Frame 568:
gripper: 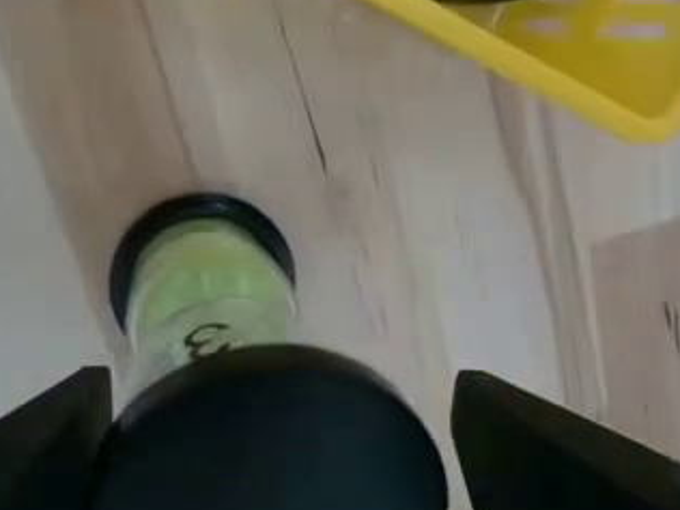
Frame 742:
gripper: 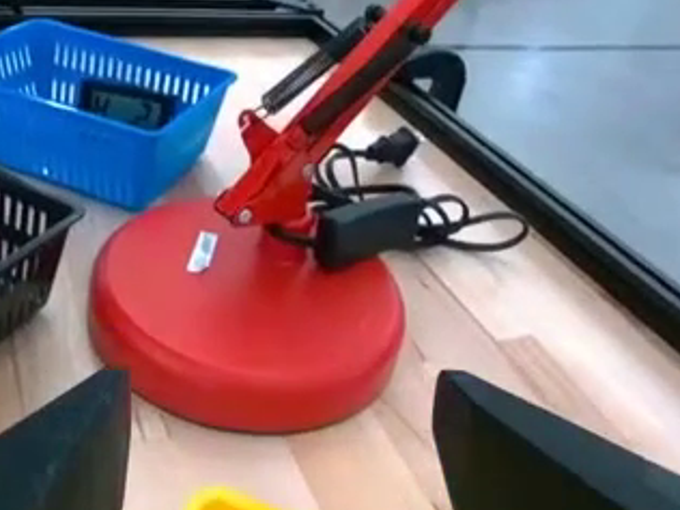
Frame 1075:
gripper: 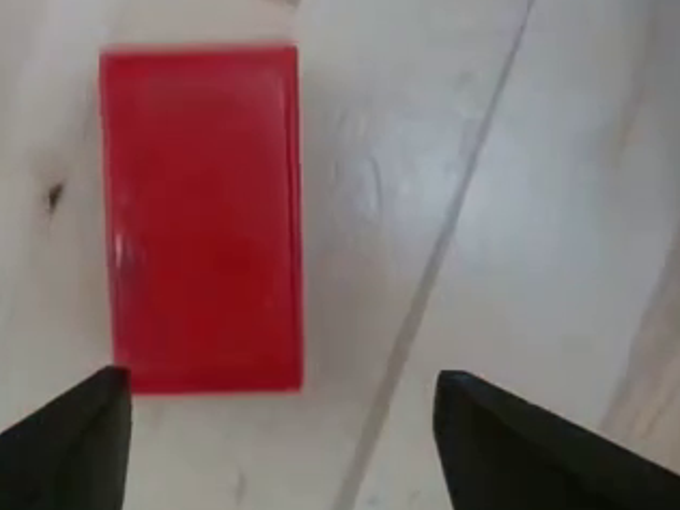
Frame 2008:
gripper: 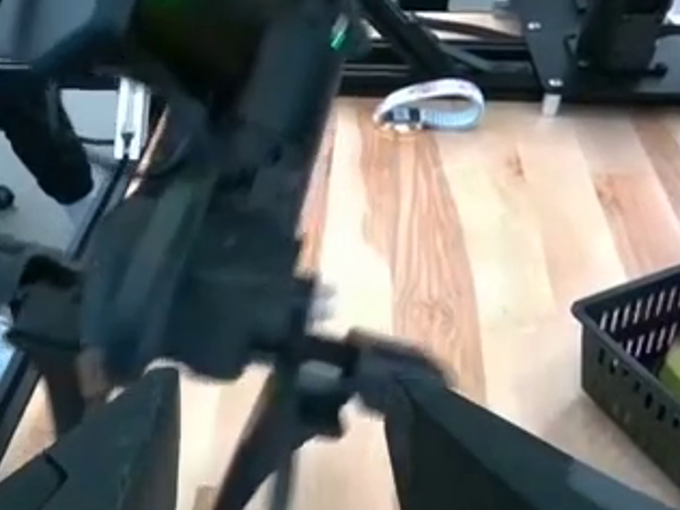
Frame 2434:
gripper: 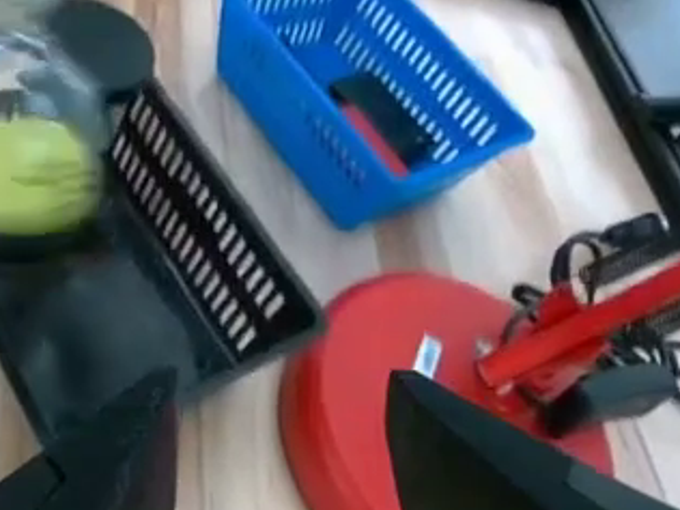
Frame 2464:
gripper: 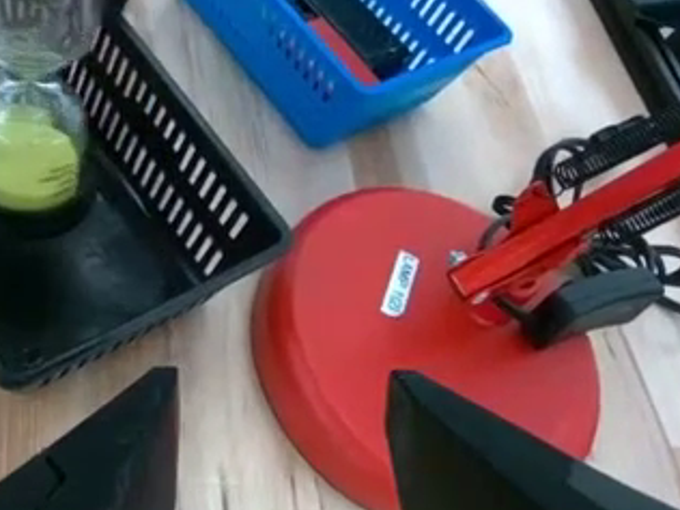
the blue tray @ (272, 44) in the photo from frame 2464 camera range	333 millimetres
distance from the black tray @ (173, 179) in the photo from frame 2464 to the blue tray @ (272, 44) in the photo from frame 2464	97 millimetres
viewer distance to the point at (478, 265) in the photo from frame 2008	445 millimetres
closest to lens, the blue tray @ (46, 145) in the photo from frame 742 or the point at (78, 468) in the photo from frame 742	The point at (78, 468) in the photo from frame 742
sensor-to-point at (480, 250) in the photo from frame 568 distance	197 millimetres
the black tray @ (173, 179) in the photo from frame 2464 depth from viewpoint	273 millimetres
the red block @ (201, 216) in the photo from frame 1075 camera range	121 millimetres
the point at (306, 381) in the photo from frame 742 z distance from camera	278 millimetres
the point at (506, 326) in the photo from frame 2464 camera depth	303 millimetres
